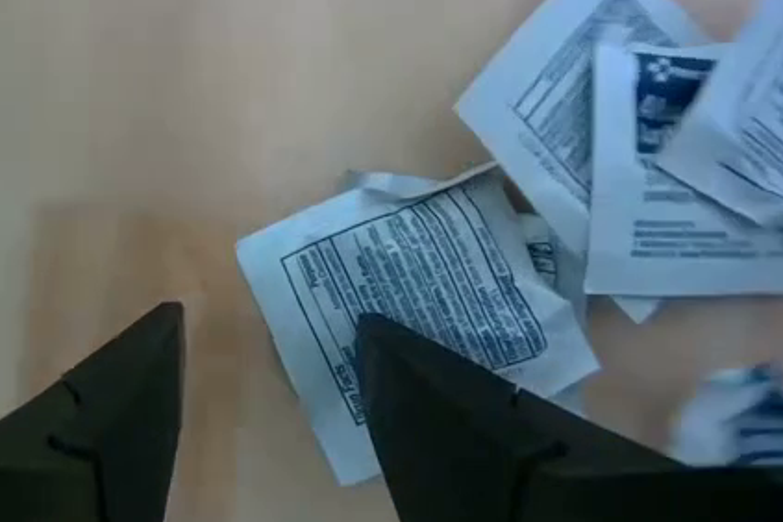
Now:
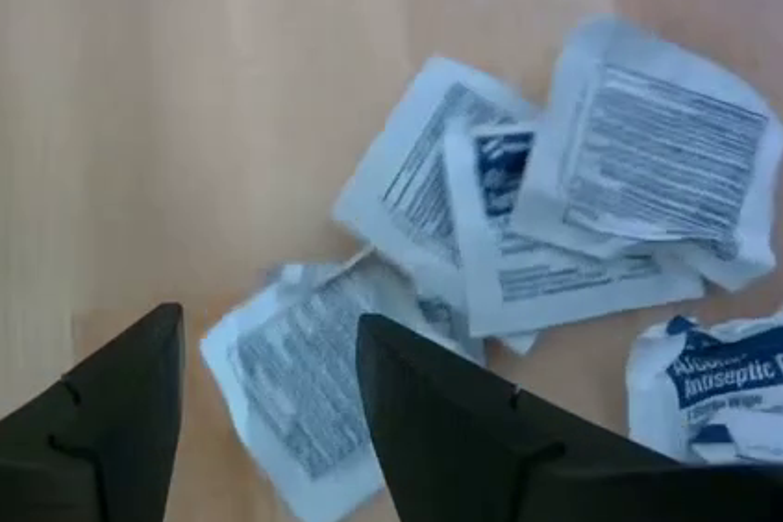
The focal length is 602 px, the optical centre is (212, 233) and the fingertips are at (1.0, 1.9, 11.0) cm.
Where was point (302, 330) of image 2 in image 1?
[383, 246]
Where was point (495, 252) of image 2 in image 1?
[635, 196]
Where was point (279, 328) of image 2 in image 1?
[355, 239]
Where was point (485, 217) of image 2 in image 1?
[634, 151]
